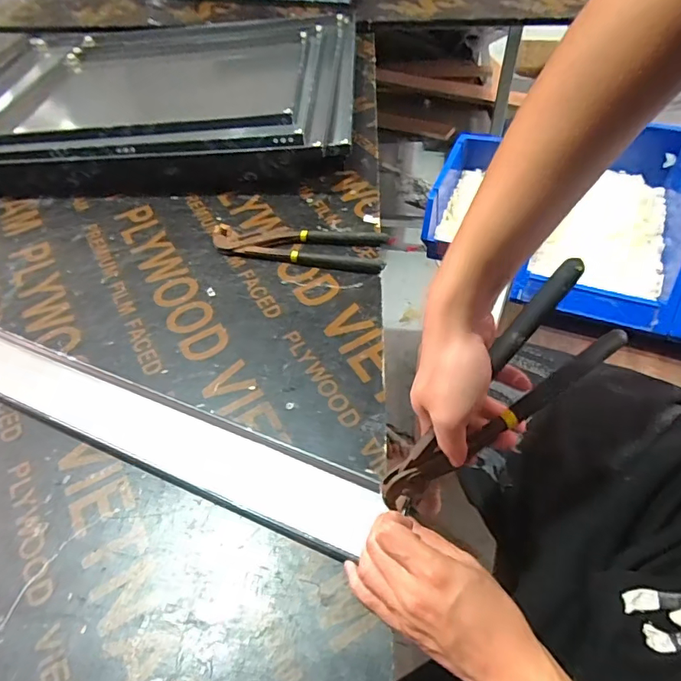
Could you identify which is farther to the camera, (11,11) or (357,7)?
(11,11)

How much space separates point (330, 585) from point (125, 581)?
0.171 meters

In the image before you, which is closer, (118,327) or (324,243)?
(118,327)

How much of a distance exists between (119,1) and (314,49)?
690 mm

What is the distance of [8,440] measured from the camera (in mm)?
494

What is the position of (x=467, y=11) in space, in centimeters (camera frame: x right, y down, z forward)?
(28.9, -75.3, 111.1)

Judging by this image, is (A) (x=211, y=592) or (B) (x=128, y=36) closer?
(A) (x=211, y=592)

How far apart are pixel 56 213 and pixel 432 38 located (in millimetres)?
1356

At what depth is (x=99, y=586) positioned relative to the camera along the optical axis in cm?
40.4

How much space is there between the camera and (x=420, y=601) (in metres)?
0.340

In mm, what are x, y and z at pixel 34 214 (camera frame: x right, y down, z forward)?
(-473, -194, 751)

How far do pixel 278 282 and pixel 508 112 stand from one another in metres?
1.221

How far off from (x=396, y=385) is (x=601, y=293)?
752mm

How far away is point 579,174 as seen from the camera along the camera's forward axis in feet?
0.998

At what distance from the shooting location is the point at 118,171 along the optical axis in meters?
0.761

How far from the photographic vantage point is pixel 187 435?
1.571 feet

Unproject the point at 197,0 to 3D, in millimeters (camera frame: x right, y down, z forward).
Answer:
(-372, -886, 1268)

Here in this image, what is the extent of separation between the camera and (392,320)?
150.0 cm

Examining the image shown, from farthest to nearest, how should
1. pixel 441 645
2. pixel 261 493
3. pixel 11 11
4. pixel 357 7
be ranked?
pixel 11 11
pixel 357 7
pixel 261 493
pixel 441 645

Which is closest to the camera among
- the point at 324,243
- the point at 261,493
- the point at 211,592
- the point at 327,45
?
the point at 211,592

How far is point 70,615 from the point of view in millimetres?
390

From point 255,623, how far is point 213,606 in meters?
0.038

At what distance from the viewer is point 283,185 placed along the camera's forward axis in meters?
0.775
